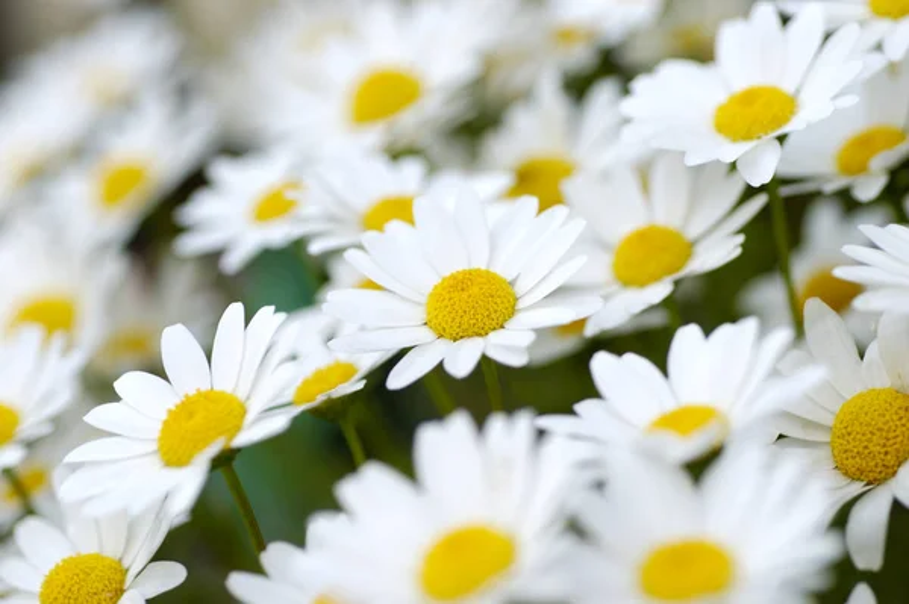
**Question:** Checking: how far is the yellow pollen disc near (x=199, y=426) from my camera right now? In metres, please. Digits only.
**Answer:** 0.253

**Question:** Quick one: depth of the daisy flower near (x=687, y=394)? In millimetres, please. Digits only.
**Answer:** 241

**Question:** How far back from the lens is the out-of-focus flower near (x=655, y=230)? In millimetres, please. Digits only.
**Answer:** 286

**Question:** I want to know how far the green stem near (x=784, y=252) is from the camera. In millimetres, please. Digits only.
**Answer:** 278

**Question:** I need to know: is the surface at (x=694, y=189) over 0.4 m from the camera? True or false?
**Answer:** False

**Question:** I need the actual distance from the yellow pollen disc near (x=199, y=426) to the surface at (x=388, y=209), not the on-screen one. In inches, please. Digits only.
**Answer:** 2.7

